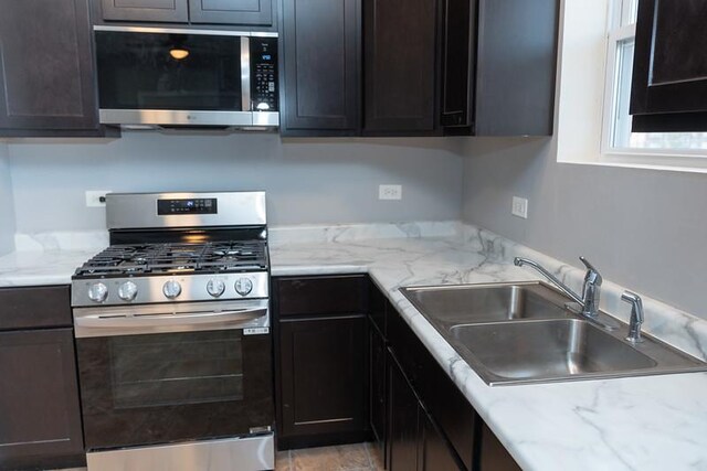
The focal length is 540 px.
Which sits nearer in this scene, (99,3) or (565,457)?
(565,457)

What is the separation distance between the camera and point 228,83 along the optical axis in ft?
7.60

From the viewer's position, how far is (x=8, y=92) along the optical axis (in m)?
2.25

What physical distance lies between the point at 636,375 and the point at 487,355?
0.45 metres

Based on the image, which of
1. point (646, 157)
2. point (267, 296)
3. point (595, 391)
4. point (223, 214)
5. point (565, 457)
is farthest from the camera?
point (223, 214)

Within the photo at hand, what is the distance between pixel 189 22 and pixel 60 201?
112 centimetres

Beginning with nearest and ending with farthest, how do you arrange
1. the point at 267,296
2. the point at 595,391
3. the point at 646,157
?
the point at 595,391
the point at 646,157
the point at 267,296

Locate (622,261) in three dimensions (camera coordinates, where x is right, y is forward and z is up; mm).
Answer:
(846, 1701, -83)

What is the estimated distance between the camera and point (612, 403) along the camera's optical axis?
1.13 metres

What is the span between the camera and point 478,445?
121 centimetres

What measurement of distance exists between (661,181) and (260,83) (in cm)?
159

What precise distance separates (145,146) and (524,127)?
1.81 meters

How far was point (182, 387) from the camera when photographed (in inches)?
88.4

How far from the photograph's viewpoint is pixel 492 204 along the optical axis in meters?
2.64

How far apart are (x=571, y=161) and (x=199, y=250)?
1.62 m

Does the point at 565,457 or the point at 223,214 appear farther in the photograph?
the point at 223,214

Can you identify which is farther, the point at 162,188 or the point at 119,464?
the point at 162,188

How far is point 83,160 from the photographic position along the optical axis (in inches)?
105

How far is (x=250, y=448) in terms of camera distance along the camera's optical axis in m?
2.31

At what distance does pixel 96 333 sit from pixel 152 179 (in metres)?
0.90

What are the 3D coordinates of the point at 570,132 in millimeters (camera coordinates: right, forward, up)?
(810, 2020, 384)

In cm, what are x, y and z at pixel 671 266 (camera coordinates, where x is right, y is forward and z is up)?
(88, 151, -9)

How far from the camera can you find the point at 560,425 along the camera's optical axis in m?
1.04
